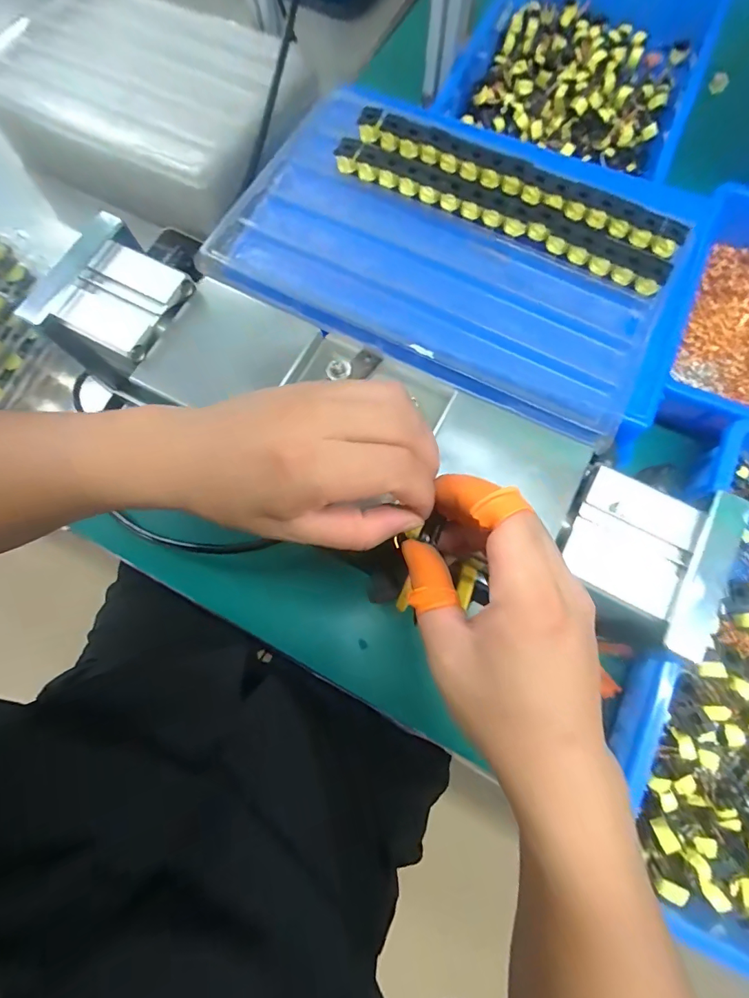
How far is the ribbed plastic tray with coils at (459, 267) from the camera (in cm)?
32.4
